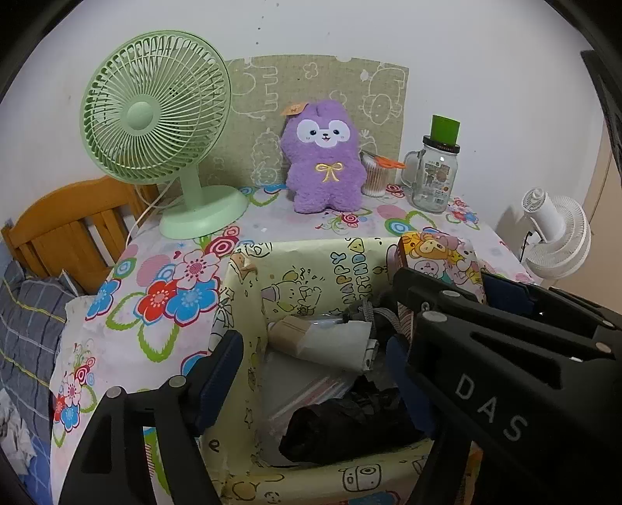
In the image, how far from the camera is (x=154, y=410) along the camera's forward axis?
0.05 metres

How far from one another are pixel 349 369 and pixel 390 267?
85mm

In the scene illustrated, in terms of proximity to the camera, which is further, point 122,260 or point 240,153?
point 240,153

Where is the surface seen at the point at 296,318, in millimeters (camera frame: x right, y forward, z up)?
(-15, 208, -41)

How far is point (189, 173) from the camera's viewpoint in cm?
33.3

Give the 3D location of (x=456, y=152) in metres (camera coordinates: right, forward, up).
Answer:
(0.254, 0.331, 0.212)

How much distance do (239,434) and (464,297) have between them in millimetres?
125

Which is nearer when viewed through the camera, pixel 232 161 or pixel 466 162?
pixel 232 161

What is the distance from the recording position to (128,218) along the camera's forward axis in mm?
475

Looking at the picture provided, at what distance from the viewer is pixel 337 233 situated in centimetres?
35.4

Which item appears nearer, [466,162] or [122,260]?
[122,260]

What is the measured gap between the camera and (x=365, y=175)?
1.297ft

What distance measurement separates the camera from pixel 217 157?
43.5cm

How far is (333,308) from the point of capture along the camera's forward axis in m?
0.21

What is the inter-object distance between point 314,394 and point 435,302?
0.443 feet

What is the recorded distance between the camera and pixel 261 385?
172 mm

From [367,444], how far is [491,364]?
11.1 centimetres

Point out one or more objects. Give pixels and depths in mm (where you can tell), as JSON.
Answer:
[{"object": "grey-and-tan rolled pouch", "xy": [322, 338], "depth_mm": 179}, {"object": "purple plush", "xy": [322, 159], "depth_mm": 354}, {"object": "white fan", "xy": [551, 232]}, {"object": "pale yellow cartoon-print box", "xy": [311, 267], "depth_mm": 179}, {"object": "clear plastic bag", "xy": [303, 384]}, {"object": "green desk fan", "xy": [155, 116], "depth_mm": 183}]
